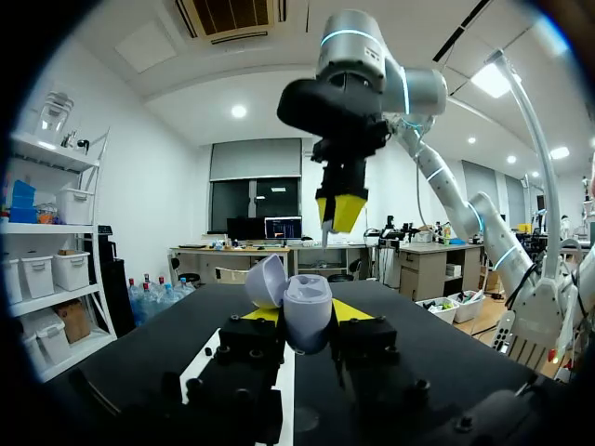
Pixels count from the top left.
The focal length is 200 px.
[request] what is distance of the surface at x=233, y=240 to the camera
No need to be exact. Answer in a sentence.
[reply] The camera is 2.6 m from the surface at x=233, y=240.
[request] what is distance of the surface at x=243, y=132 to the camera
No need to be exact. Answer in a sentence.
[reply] The camera is 2.7 m from the surface at x=243, y=132.
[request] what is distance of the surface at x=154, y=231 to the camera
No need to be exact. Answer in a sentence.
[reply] The camera is 1.9 m from the surface at x=154, y=231.
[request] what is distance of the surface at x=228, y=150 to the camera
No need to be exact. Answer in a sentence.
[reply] The camera is 3.0 m from the surface at x=228, y=150.
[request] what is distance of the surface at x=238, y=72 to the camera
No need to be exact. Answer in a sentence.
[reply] The camera is 1.3 m from the surface at x=238, y=72.
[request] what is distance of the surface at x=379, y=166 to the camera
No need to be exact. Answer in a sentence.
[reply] The camera is 3.0 m from the surface at x=379, y=166.
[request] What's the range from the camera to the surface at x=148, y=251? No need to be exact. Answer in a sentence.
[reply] I'd estimate 1.7 m.
